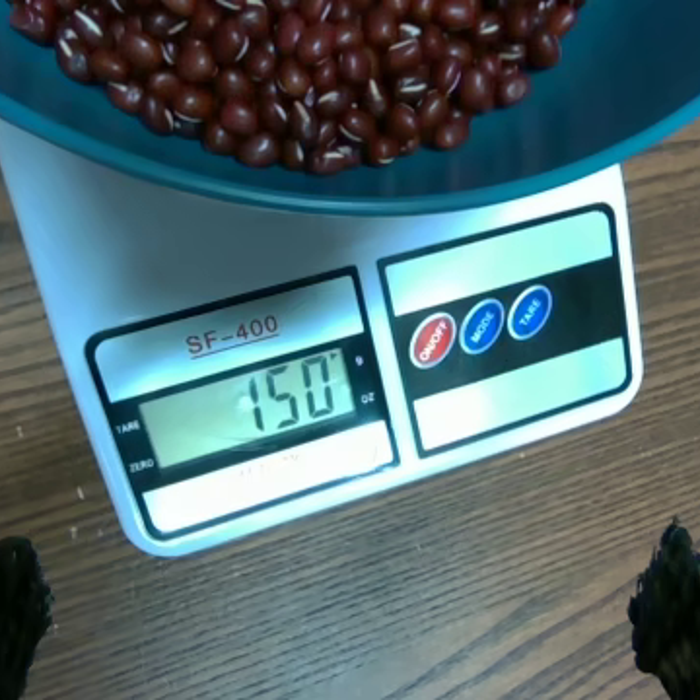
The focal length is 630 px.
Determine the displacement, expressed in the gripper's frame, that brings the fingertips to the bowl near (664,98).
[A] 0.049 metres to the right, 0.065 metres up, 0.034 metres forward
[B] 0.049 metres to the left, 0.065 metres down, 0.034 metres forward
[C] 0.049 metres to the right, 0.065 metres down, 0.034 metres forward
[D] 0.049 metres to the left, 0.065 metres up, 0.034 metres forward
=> [A]
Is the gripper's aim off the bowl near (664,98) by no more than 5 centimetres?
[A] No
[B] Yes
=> [A]
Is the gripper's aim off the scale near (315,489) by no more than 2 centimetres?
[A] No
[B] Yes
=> [A]
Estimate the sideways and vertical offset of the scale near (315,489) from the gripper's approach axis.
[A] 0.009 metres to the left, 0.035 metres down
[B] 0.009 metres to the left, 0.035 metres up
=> [A]
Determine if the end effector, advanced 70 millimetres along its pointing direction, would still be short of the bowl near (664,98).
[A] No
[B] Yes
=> [A]
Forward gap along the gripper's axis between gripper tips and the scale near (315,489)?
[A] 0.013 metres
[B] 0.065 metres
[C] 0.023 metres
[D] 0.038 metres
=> [B]
